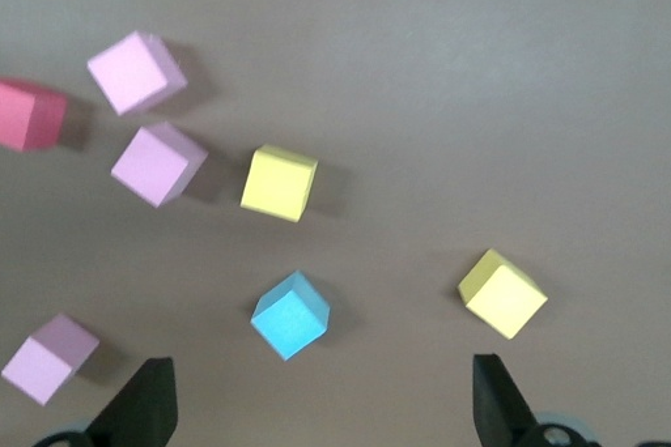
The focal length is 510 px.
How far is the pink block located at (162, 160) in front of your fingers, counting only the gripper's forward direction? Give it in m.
0.357 m

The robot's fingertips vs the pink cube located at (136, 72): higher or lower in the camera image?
Lower

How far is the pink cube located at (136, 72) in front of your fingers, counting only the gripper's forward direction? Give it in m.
0.359 m

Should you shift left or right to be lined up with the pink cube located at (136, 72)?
Left

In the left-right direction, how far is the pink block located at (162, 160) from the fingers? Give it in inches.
Left 7.3 in

